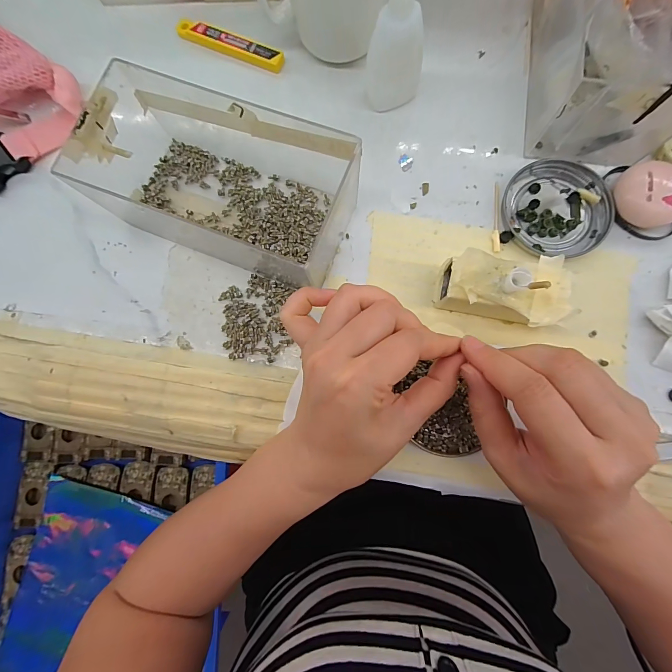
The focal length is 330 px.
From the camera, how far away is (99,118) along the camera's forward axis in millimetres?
222

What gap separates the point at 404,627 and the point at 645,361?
0.247 m

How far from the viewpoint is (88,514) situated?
515mm

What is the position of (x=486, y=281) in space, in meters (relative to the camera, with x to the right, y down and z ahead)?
(0.100, -0.036, 0.221)

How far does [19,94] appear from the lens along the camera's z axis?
0.949ft

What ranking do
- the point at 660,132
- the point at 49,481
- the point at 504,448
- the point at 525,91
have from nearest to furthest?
the point at 504,448, the point at 660,132, the point at 525,91, the point at 49,481

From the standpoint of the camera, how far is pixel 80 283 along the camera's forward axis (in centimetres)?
26.9

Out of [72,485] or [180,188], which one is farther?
[72,485]

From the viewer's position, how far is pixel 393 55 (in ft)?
0.791

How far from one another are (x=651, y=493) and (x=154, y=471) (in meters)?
0.582

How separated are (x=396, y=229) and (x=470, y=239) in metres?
0.058

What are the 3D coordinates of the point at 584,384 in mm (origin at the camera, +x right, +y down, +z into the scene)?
(117, 23, 156)

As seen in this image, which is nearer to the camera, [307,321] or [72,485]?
[307,321]

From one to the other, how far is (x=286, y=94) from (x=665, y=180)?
299mm

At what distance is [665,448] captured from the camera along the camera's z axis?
0.225m

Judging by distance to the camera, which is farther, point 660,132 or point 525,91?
point 525,91

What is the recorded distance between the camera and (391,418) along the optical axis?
17.9 centimetres

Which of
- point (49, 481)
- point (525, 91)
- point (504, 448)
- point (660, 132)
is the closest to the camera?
point (504, 448)

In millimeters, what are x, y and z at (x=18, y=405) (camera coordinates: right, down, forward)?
(-252, 55, 263)

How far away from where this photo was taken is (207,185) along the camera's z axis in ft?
0.909

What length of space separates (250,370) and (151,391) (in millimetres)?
76

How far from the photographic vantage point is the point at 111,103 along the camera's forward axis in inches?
8.90

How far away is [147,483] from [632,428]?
1.927ft
